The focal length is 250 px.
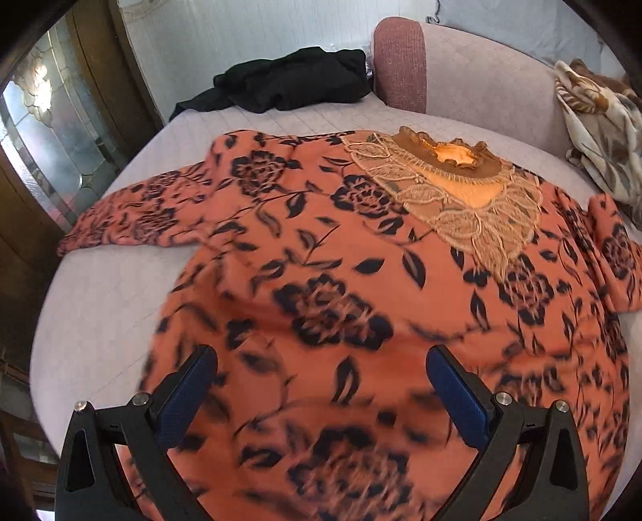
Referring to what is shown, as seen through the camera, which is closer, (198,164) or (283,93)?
(198,164)

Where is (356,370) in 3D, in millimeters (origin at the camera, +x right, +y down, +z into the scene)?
(23, 61, 148)

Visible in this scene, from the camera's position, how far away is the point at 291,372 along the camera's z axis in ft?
0.490

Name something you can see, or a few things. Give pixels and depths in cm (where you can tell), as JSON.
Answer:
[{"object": "pale quilted bed", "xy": [100, 321]}, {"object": "cream patterned cloth", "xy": [598, 132]}, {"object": "black garment", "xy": [289, 80], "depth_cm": 32.9}, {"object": "glass-panelled wooden door", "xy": [52, 132]}, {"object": "pink padded headboard", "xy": [401, 60]}]

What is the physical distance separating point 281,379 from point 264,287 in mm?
65

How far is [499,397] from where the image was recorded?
6.1 centimetres

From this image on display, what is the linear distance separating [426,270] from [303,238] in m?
0.100

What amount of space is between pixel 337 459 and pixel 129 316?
8.71 inches

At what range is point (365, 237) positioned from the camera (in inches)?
7.71

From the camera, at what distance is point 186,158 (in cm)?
32.9

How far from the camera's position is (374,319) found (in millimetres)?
161

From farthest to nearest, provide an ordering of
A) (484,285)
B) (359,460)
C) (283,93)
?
(283,93) → (484,285) → (359,460)

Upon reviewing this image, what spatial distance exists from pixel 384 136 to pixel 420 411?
12.01 inches

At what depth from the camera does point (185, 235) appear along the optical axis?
20.6 centimetres

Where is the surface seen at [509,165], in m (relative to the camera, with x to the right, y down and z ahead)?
(0.258, -0.149, 0.236)

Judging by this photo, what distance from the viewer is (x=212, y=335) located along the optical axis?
0.157 meters

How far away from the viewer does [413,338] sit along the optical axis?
0.504ft

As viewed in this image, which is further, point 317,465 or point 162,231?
point 162,231
